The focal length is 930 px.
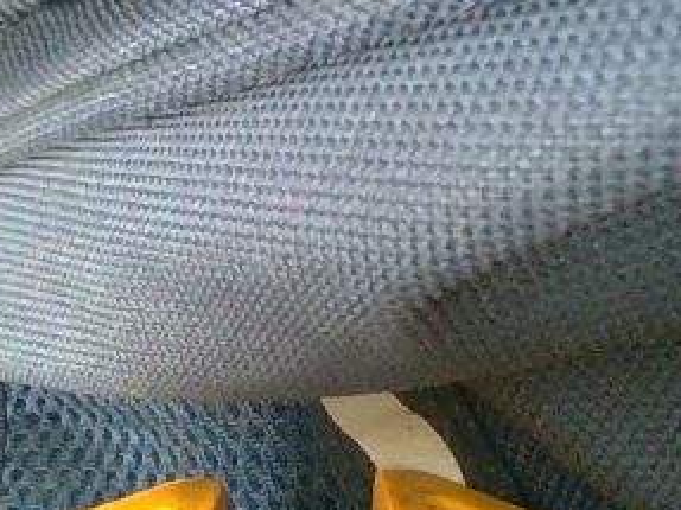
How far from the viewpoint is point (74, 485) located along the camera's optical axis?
0.106 m

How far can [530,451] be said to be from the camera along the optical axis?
0.087m

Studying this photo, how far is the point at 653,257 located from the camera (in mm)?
63

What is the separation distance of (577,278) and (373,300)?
0.015m

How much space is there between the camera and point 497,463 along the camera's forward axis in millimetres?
91

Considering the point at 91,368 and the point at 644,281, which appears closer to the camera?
the point at 644,281

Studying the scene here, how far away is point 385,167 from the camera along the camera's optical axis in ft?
0.214

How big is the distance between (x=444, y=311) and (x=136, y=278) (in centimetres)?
2.8

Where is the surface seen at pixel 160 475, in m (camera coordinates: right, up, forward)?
(-0.020, -0.024, 0.104)

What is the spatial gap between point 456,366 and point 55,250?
0.128ft

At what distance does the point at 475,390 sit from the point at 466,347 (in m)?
0.015

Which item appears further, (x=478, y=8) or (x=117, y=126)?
(x=117, y=126)

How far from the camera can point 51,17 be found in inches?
3.25

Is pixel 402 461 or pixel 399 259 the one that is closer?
pixel 399 259

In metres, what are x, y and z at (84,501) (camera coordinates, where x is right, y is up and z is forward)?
(-0.029, -0.028, 0.105)

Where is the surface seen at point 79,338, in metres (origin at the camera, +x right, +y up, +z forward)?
(-0.025, -0.008, 0.088)

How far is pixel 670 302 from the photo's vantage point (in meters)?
0.065

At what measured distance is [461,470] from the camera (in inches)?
3.69

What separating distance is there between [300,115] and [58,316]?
3.5cm

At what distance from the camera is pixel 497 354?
0.074 metres
